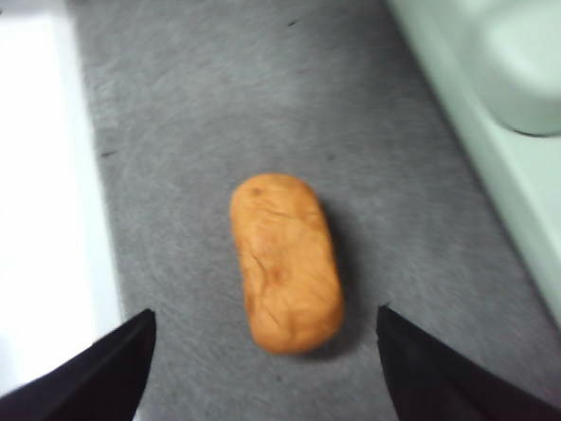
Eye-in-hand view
<question>Going 0.03 m along the direction the fingers point: short of the potato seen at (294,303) still? Write 1 for yes and 0 for no.</question>
<answer>1</answer>
<question>Which way, and how far, should the hand shift sideways to be centered on the potato?</question>
<answer>Close to 0.012 m to the right.</answer>
